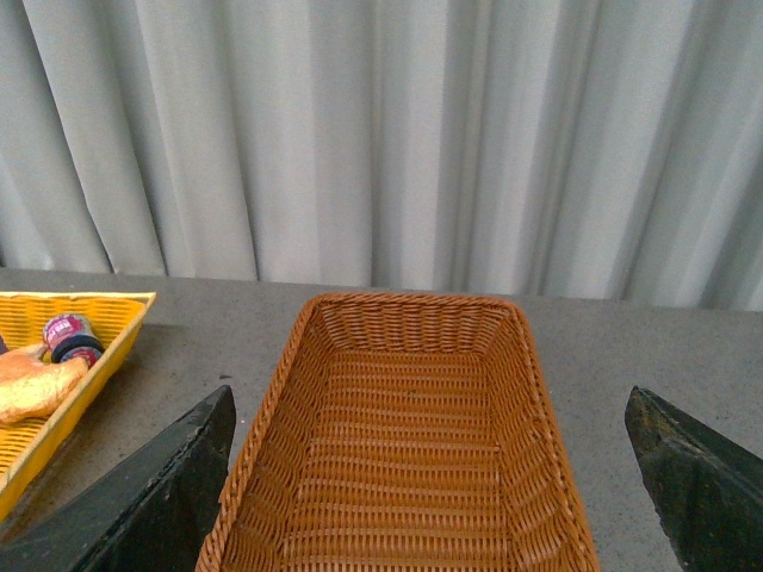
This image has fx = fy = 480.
From the end effector fingertips to the basket at pixel [403, 449] it is 34.4 centimeters.
